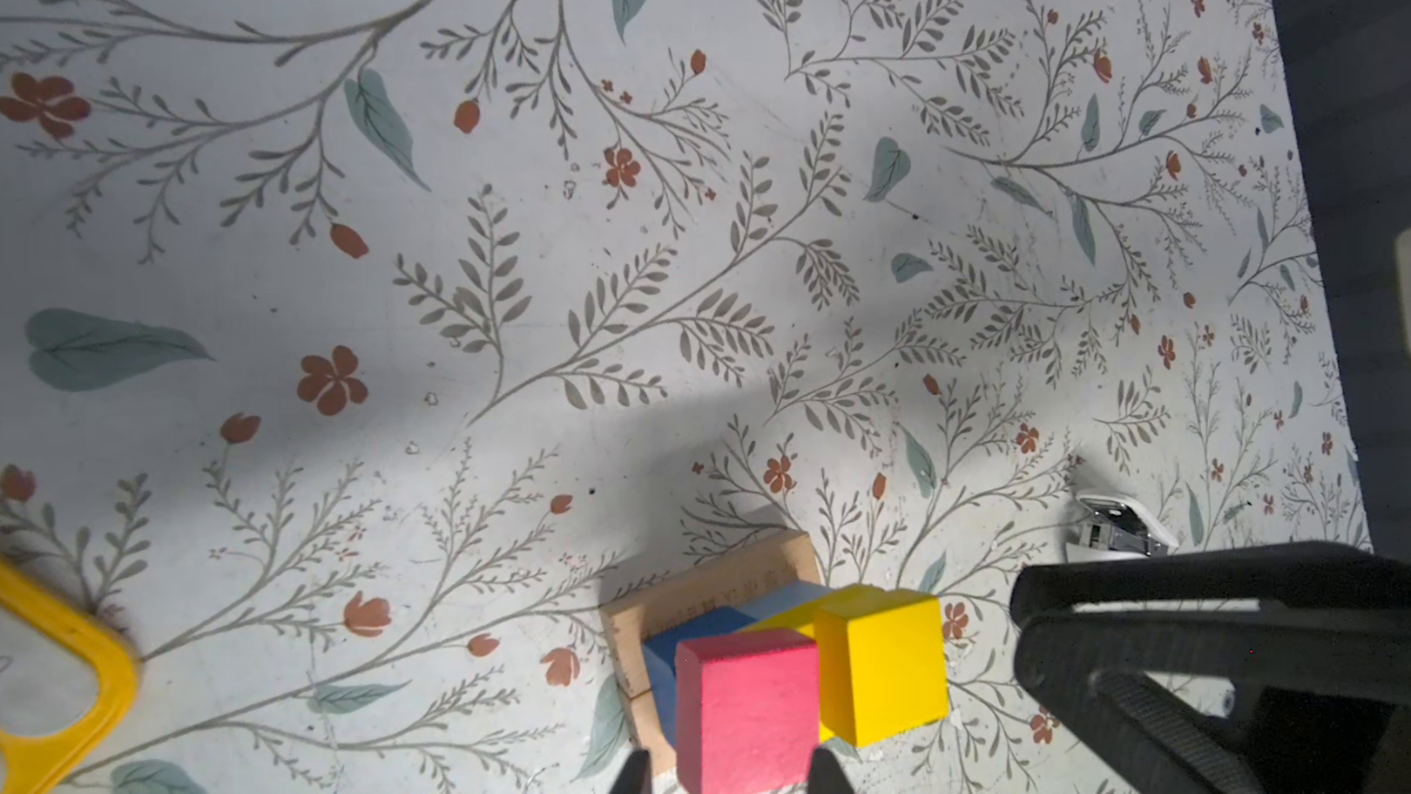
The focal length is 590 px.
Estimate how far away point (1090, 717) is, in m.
0.124
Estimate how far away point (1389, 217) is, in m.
0.419
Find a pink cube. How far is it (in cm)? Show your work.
Position in the image: (747, 679)
Edges: (676, 717), (818, 717)
Span in the image = 818 - 676 = 142 px
Physical span ≈ 3.2 cm
Depth = focal length · physical span / span in the image = 590 · 3.2 / 142 = 13.3 cm
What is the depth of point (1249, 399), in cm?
37.2
